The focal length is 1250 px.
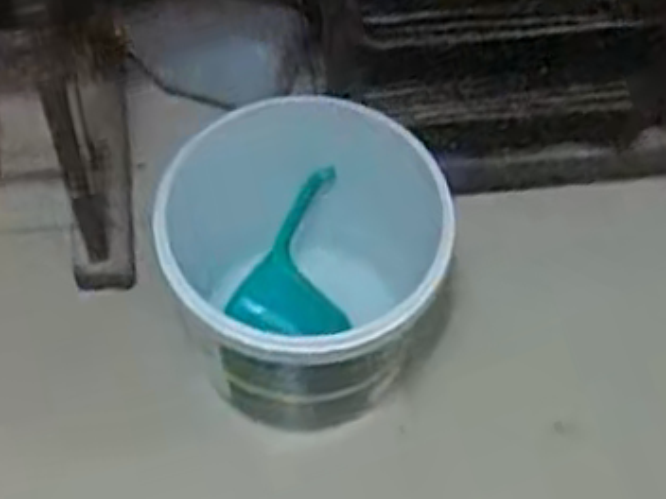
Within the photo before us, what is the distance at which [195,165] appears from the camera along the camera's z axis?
1541 mm

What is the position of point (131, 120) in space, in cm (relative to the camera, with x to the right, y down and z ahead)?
(-27.5, -17.7, 169.8)

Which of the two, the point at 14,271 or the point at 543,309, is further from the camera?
the point at 543,309

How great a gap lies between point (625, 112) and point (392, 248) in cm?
34.2

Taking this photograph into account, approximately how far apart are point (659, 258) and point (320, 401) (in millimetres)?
647

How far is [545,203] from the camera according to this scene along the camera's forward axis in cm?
181.2

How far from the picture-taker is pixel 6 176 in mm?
1736

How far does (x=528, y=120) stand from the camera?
5.171 feet

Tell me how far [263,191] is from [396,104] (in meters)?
0.20

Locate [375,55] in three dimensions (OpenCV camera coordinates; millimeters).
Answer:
(48, -220, 1419)

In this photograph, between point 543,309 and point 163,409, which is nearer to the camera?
point 163,409

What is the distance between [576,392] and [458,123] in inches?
20.99

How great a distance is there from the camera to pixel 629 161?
1.71 m

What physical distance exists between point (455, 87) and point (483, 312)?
1.639ft

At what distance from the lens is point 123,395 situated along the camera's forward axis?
170.0 cm

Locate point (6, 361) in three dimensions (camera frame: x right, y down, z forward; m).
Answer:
(-0.449, 0.155, 1.712)

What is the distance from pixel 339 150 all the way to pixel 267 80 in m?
0.18

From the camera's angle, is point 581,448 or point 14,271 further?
point 581,448

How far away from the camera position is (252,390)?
140.1 centimetres

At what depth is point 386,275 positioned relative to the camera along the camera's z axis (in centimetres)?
161.5

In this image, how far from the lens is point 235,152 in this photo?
5.032 ft
